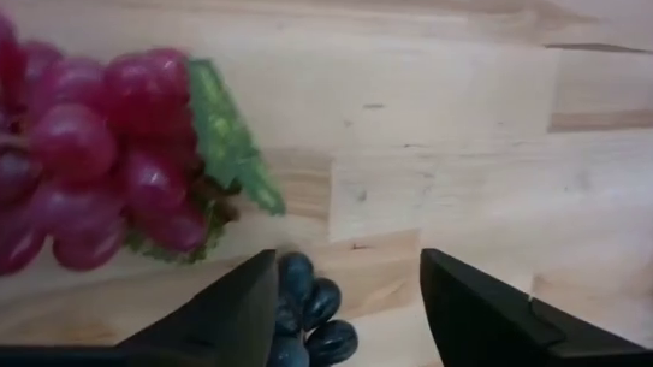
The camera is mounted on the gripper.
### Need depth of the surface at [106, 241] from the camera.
10.4 centimeters

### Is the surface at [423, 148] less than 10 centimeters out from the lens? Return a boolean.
false

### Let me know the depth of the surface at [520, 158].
21.0 centimeters

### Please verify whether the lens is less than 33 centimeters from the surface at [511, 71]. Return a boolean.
true

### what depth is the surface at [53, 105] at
9.2 centimeters

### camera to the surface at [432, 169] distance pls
18.8 centimeters

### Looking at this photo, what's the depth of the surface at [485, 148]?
19.8 centimeters

